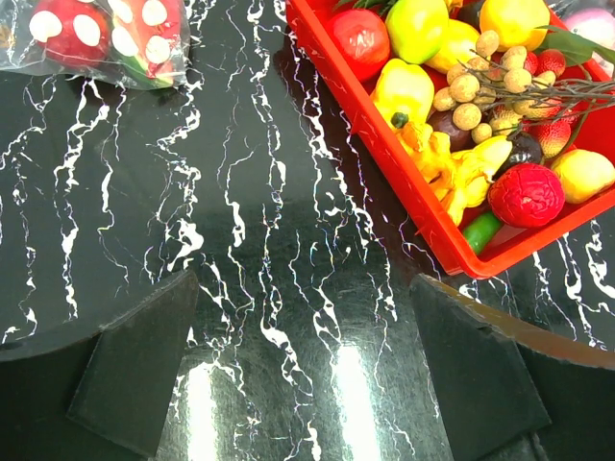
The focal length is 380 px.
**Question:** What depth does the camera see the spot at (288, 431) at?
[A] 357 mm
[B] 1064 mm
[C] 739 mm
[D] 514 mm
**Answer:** A

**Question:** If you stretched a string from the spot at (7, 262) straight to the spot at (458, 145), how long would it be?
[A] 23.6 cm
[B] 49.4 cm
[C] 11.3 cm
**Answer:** B

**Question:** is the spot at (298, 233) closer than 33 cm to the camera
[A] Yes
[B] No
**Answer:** B

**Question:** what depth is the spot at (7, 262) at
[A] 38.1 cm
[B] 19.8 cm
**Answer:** A

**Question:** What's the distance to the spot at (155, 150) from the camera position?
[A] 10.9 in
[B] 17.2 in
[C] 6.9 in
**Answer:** B

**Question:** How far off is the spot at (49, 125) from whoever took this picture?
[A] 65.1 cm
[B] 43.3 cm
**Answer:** B

